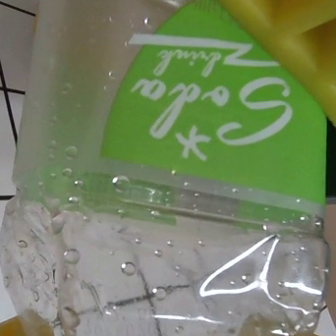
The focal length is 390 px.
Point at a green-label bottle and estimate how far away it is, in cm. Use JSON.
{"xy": [170, 206], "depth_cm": 5.6}
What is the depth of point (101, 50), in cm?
6.0
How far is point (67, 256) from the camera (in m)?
0.06
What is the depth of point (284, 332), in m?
0.06
